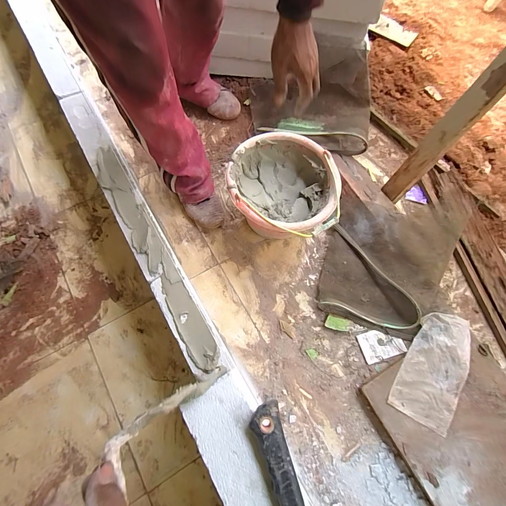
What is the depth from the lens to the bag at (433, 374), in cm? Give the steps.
Edge pixels: (457, 316), (416, 421)
Real size across the view ~ 28.2 cm
Size in pixels = sqrt((457 - 416)**2 + (421 - 316)**2) = 113 px
Focal length ~ 280 px
Distance from the camera = focal length * real size / size in pixels = 280 * 28.2 / 113 = 69.9 cm
